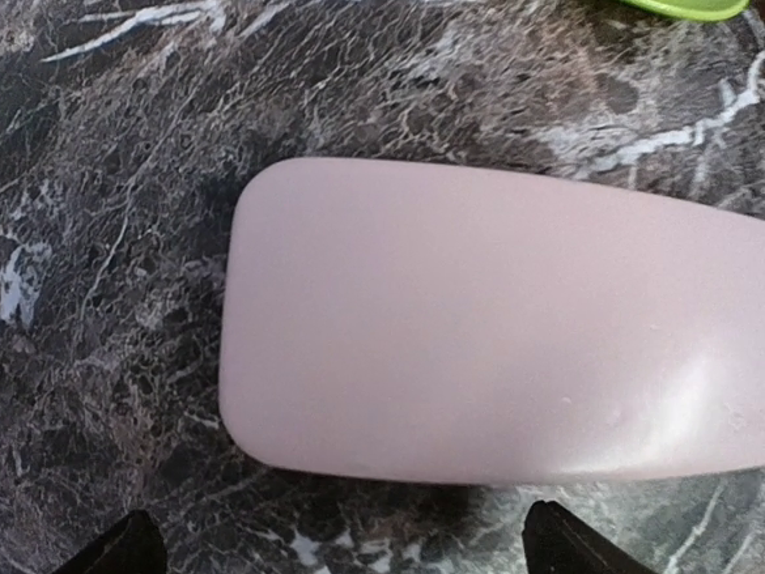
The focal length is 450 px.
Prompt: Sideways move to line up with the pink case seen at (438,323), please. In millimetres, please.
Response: 18 millimetres to the right

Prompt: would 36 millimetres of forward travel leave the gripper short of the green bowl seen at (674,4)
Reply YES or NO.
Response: YES

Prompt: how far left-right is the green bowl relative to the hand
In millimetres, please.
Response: 115 millimetres to the right

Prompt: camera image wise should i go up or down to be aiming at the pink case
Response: up

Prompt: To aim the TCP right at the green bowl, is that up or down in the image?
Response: up

